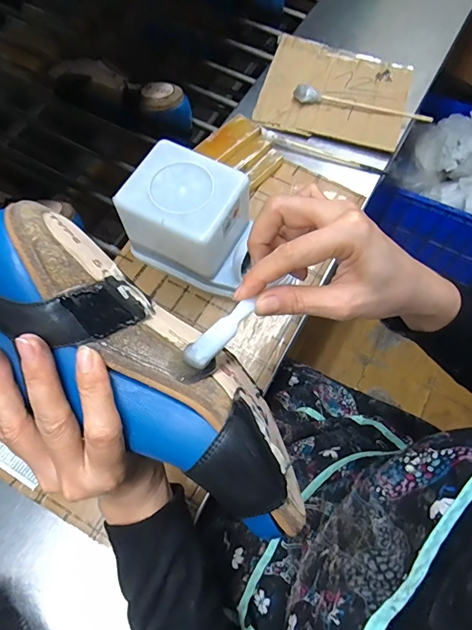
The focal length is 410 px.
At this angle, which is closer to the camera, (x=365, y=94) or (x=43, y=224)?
(x=43, y=224)

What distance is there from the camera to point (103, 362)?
208mm

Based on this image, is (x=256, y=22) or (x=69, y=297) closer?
(x=69, y=297)

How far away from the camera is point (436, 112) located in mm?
1298

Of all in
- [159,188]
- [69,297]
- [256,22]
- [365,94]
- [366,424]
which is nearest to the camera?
[69,297]

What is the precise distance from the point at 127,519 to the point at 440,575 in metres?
0.20

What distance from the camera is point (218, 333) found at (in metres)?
0.22

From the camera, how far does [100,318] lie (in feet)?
0.69

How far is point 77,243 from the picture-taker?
0.23m

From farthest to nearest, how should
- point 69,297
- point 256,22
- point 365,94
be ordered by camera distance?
point 256,22
point 365,94
point 69,297

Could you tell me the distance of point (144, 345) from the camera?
21.8cm

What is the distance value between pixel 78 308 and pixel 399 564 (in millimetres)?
218

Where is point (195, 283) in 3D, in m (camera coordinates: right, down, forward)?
(-0.046, -0.036, 0.472)

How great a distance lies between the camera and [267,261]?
0.24 metres

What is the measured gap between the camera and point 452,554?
19.3 cm

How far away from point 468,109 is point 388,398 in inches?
36.53

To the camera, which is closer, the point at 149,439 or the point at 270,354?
the point at 149,439

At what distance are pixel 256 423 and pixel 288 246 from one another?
10.2 cm

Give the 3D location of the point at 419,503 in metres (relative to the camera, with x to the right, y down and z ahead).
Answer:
(0.109, 0.112, 0.236)

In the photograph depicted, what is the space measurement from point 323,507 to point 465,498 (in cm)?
15.4

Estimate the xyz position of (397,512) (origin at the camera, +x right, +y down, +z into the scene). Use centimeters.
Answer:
(10.0, 12.2, 24.4)

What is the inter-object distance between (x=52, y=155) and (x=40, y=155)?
2.8 cm

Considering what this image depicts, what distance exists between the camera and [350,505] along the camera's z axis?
265 mm
